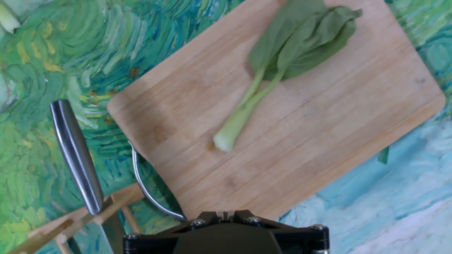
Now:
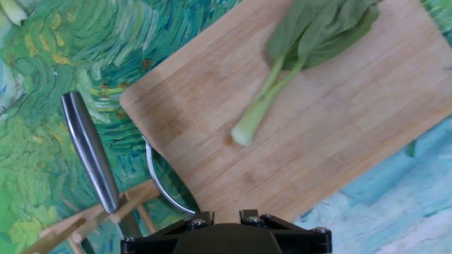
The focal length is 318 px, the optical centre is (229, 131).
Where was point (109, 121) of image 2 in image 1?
[97, 127]
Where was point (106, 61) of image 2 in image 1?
[96, 69]
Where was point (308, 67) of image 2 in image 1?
[287, 78]
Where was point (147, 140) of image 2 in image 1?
[133, 145]
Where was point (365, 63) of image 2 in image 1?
[340, 75]
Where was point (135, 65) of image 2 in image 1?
[123, 74]
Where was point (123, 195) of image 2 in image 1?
[109, 198]
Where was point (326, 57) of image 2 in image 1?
[303, 69]
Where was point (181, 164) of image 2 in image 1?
[166, 169]
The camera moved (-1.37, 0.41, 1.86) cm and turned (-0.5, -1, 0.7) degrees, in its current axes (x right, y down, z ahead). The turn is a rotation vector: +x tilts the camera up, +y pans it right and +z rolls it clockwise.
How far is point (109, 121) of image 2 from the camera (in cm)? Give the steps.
In image 1: (97, 127)
Lens distortion: small
Without the rotation = (97, 127) rotated by (0.5, 1, -0.7) degrees = (103, 126)
Parallax in x = 103 − 109 = -6 px, too small to triangulate
Depth ≈ 38.4 cm
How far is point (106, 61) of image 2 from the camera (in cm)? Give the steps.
In image 1: (96, 69)
Lens distortion: small
Without the rotation = (96, 69) rotated by (0.5, 1, -0.7) degrees = (101, 68)
Parallax in y = 68 − 61 = 7 px, too small to triangulate
Depth ≈ 37.6 cm
